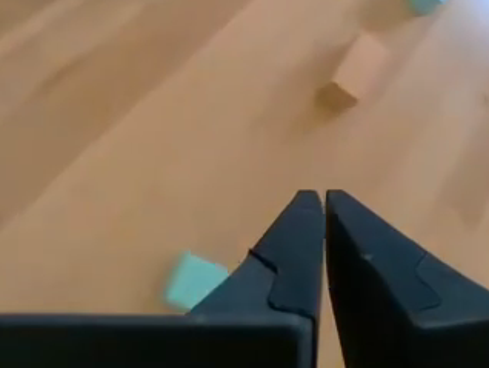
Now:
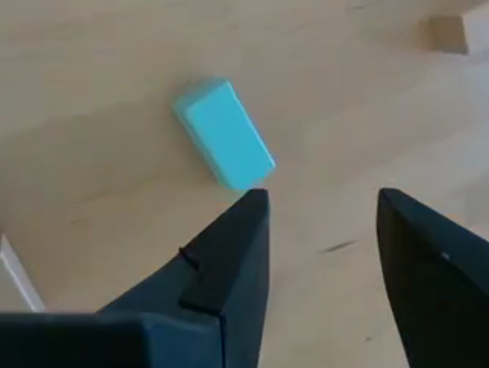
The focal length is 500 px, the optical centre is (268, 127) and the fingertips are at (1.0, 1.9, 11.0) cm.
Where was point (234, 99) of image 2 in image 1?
[199, 261]
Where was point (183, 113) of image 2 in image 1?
[167, 298]
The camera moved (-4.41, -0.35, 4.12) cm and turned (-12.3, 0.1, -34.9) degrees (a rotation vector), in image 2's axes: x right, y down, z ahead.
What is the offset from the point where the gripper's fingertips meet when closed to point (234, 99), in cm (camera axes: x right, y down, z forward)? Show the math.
In image 1: (199, 261)
Lens distortion: small
Without the rotation = (199, 261) rotated by (12.3, -0.1, 34.9) degrees = (168, 95)
Disparity in x = 168 - 234 = -66 px
Pixels from centre = 168 - 268 = -100 px
Depth = (focal length × move right - pixels from centre × move ahead) / disparity = (500 × (-4.41) - (-100) × 4.12) / (-66) = (-2205 - (-412)) / (-66) = -1793 / (-66) = 27.2 cm
Right of the camera = (x - centre x) × depth / focal length = (234 - 268) × 27.2 / 500 = -1.8 cm
Down from the camera = (y - centre y) × depth / focal length = (99 - 127) × 27.2 / 500 = -1.5 cm
From the fingertips = (right, down, depth) - fingertips = (-1.8, -1.5, 27.2) - (1.0, 1.9, 11.0) = (-2.8, -3.4, 16.2) cm
Between the fingers? no
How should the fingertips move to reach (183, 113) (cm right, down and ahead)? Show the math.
In image 1: (167, 298)
Lens distortion: small
Without the rotation = (167, 298) rotated by (12.3, -0.1, 34.9) degrees = (124, 107)
Disparity in x = 124 - 183 = -59 px
Pixels from centre = 124 - 268 = -144 px
Depth = (focal length × move right - pixels from centre × move ahead) / disparity = (500 × (-4.41) - (-144) × 4.12) / (-59) = (-2205 - (-593.28)) / (-59) = -1611.72 / (-59) = 27.3 cm
Right of the camera = (x - centre x) × depth / focal length = (183 - 268) × 27.3 / 500 = -4.6 cm
Down from the camera = (y - centre y) × depth / focal length = (113 - 127) × 27.3 / 500 = -0.8 cm
From the fingertips = (right, down, depth) - fingertips = (-4.6, -0.8, 27.3) - (1.0, 1.9, 11.0) = (-5.6, -2.7, 16.3) cm
Between the fingers? no
